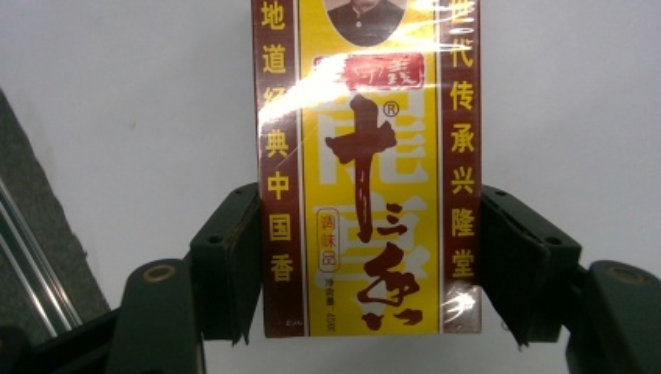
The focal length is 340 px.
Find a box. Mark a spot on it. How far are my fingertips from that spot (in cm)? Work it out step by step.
Where the fingertips would meet: at (359, 209), depth: about 11.4 cm
Box: at (368, 63), depth: about 7.8 cm
Ahead = object depth - fingertip depth = 7.8 - 11.4 = -3.6 cm
Right of the fingertips: about -0.1 cm
Down from the fingertips: about -3.6 cm
Straight-line distance = sqrt(ahead^2 + right^2 + down^2) = sqrt((-3.6)^2 + (-0.1)^2 + (-3.6)^2) = 5.1 cm
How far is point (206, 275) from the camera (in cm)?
6.4
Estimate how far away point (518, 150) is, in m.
0.124
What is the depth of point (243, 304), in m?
0.070
